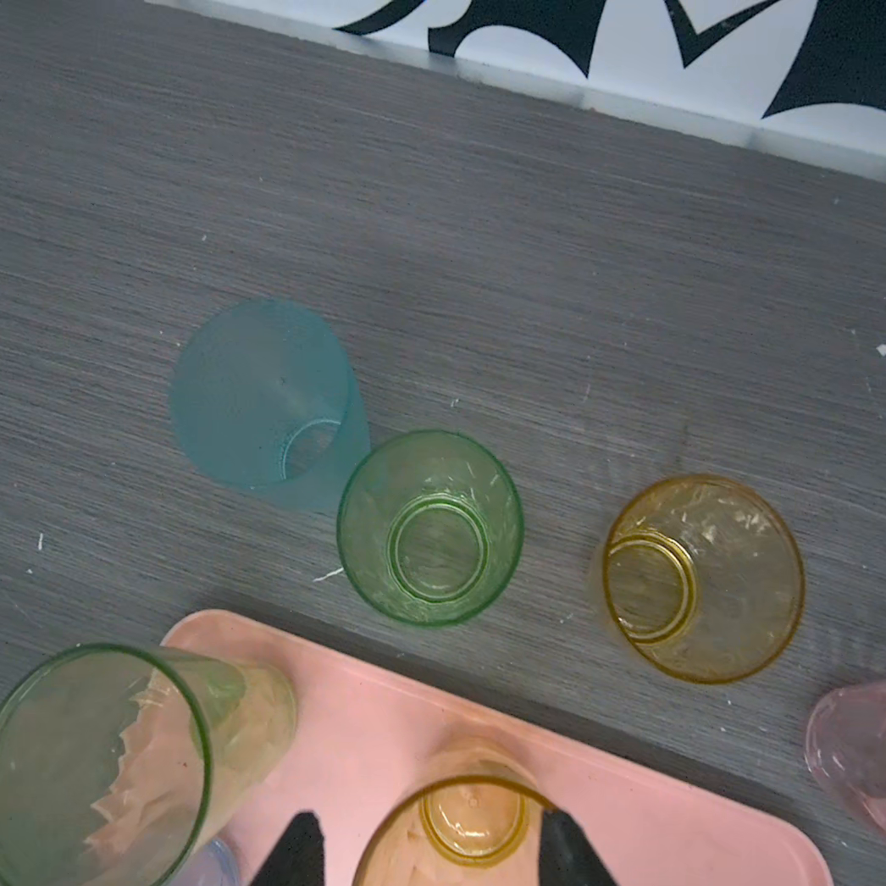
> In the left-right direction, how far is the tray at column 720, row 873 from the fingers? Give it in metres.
0.154 m right.
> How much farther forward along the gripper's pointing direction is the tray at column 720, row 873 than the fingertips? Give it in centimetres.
12.4 cm.
